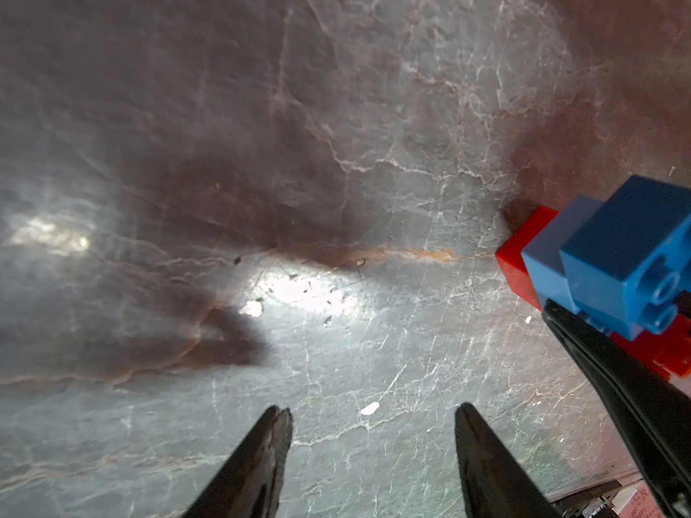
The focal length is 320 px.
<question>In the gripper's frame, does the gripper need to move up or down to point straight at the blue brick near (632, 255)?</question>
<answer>up</answer>
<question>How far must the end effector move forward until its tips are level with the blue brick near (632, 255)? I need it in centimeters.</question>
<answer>approx. 1.0 centimeters</answer>
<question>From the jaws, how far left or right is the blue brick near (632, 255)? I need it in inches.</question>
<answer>right 2.7 inches</answer>
